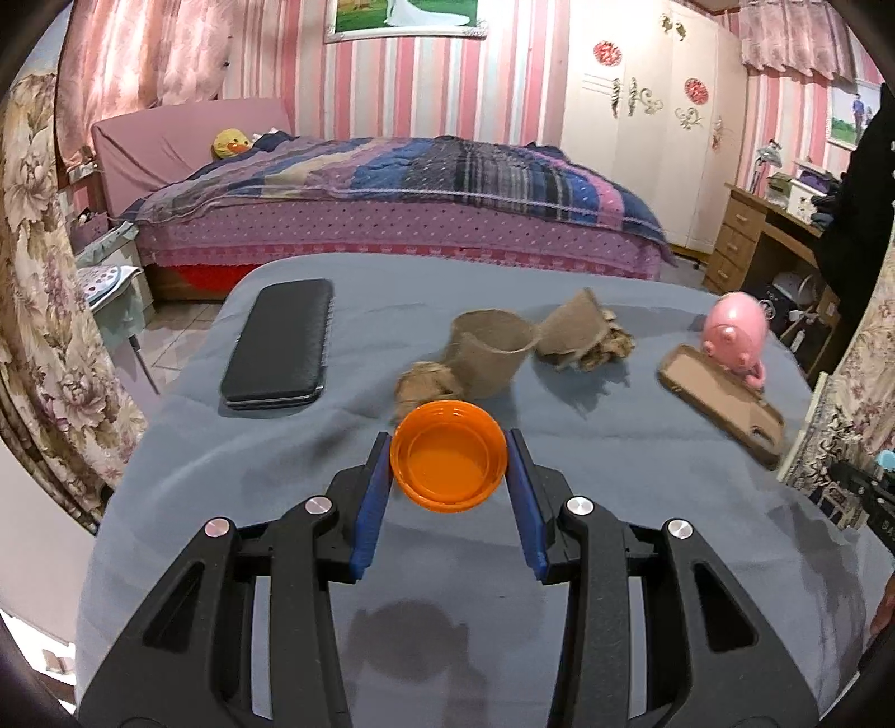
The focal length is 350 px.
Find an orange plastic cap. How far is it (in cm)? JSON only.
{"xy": [448, 448], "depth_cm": 11.2}
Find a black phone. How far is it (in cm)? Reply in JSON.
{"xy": [278, 360], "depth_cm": 23.8}
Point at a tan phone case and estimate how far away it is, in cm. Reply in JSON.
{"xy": [688, 372], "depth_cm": 27.2}
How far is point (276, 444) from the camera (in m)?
0.184
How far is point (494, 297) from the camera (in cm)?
33.9
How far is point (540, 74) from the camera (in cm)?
201.7
